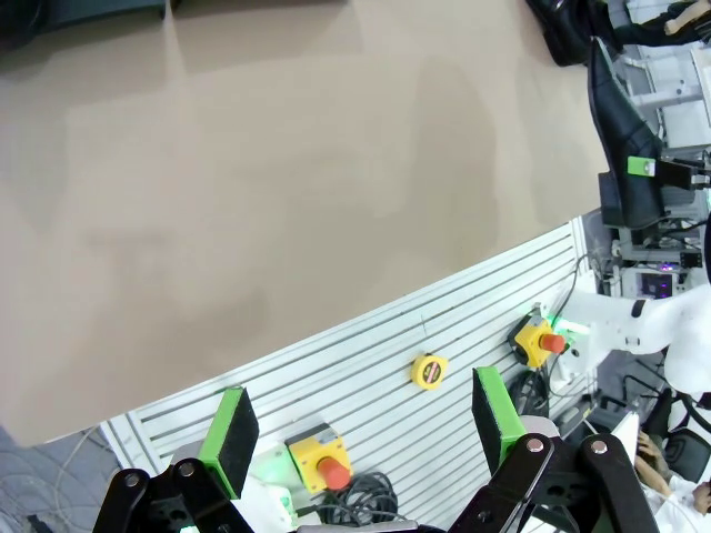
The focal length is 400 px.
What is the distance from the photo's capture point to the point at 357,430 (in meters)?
0.630

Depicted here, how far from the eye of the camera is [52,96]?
0.286 meters

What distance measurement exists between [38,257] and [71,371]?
115 mm

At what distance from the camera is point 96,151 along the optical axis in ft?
1.037

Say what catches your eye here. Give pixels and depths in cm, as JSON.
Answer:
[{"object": "slatted panel", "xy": [422, 334], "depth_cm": 67.8}]

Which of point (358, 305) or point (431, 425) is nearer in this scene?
point (358, 305)

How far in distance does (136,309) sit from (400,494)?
59.1cm

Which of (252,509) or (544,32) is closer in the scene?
(252,509)

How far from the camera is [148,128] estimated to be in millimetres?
339

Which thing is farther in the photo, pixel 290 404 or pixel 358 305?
pixel 290 404

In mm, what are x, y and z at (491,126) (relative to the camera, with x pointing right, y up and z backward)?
(195, 215, -546)

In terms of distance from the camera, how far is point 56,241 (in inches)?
11.95

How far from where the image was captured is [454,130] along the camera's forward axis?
0.513 meters

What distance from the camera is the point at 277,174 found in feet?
1.329

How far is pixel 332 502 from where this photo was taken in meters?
0.593

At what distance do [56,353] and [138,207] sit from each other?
0.167 meters

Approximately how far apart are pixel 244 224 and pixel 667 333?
773mm

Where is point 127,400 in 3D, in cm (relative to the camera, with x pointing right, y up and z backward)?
(-23.0, -12.7, -34.2)
